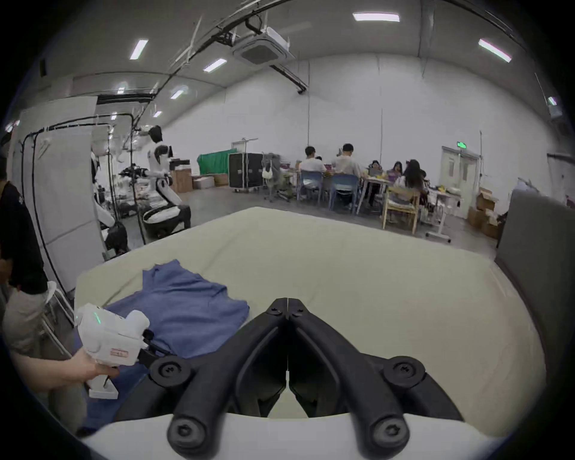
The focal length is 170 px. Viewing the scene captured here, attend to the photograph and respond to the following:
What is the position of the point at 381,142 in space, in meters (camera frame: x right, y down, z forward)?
(3.018, -2.822, 4.450)

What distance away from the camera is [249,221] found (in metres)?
1.136

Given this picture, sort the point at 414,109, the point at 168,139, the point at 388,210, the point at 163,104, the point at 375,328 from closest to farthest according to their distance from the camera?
the point at 375,328 < the point at 388,210 < the point at 414,109 < the point at 163,104 < the point at 168,139

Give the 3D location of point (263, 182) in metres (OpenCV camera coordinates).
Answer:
(-0.860, -1.741, 5.976)

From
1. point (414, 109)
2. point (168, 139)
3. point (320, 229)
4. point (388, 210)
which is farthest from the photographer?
point (168, 139)

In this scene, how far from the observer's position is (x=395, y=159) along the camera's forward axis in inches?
173.96

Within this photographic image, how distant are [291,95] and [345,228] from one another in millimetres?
6804

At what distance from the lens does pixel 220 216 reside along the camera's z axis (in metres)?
3.030

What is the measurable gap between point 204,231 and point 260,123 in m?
7.227

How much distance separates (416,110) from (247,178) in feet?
19.664

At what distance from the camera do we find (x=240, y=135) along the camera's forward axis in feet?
23.524

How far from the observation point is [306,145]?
19.074 ft

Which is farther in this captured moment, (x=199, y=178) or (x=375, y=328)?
(x=199, y=178)

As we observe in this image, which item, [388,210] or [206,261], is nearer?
[206,261]

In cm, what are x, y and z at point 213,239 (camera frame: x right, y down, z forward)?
(-39.8, 4.7, 85.9)

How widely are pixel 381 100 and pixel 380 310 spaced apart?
6.280 m

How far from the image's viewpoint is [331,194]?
9.834ft

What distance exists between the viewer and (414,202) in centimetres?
231.0

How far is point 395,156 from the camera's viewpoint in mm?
4379

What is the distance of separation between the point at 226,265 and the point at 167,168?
6.761ft

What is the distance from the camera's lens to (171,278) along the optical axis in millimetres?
514

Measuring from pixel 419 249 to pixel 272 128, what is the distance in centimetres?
712.9

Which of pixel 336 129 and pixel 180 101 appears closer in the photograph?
pixel 336 129
